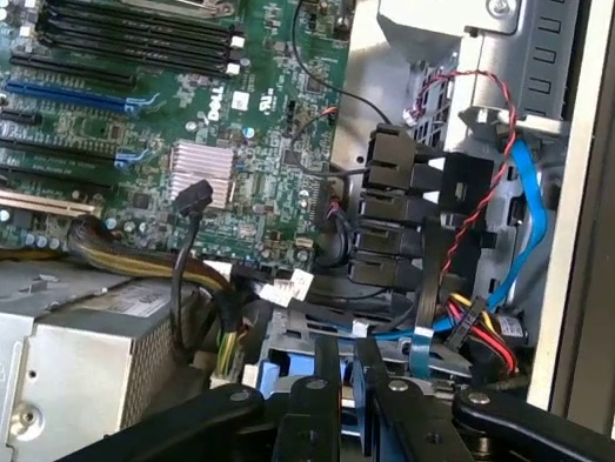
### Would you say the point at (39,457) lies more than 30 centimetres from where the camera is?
No

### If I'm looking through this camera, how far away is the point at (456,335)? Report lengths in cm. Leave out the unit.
18

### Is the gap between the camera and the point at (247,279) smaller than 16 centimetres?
No

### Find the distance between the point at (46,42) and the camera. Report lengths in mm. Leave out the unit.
342

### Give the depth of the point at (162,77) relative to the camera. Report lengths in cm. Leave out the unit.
35

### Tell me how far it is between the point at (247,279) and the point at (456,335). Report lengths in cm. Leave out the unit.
16

